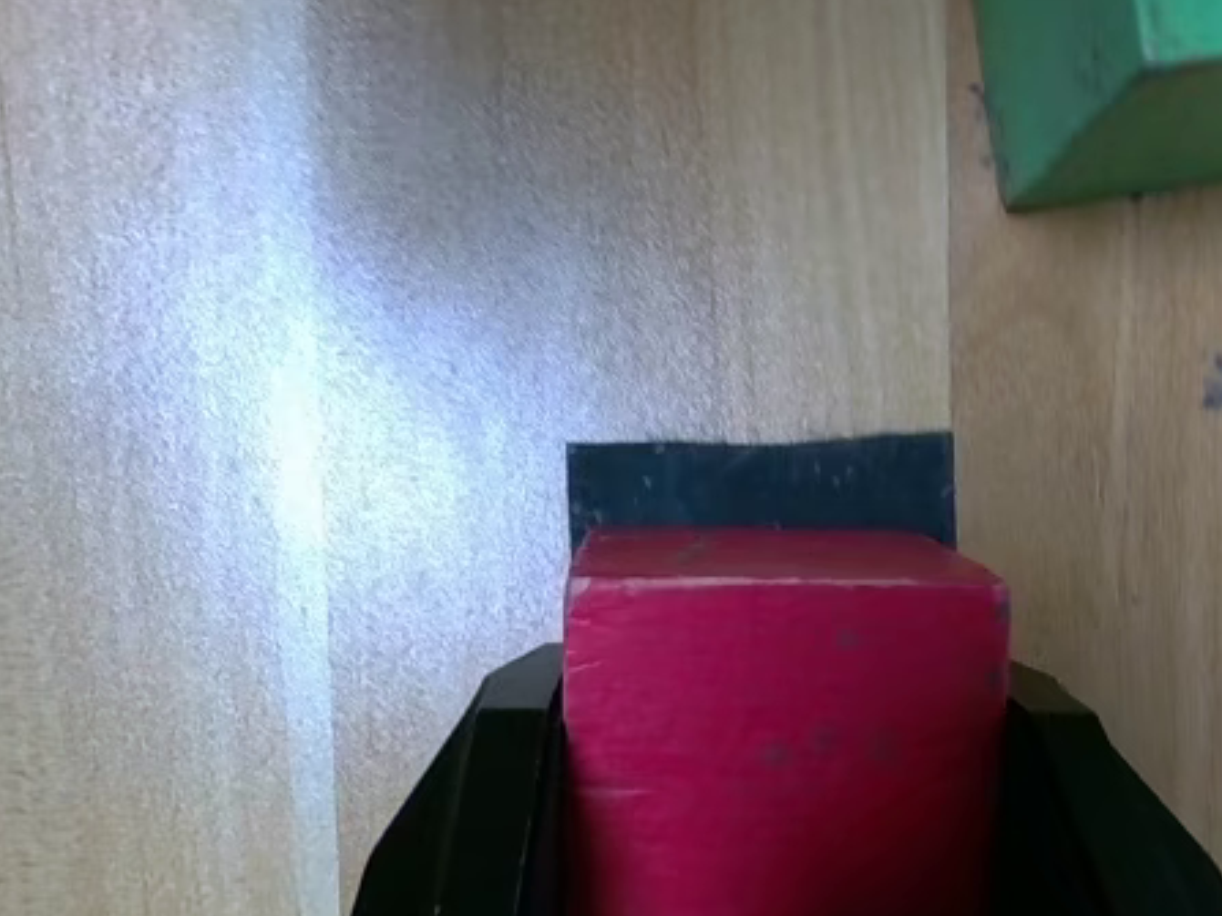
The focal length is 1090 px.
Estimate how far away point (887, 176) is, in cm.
13.7
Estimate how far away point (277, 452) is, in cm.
14.1
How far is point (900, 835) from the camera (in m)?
0.102
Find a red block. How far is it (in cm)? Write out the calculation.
Location: (780, 783)
Edges: (567, 760), (996, 760)
Apparent size = 996 - 567 = 429 px
Actual size ≈ 4.0 cm
Depth = focal length * actual size / apparent size = 1090 * 4.0 / 429 = 10.2 cm
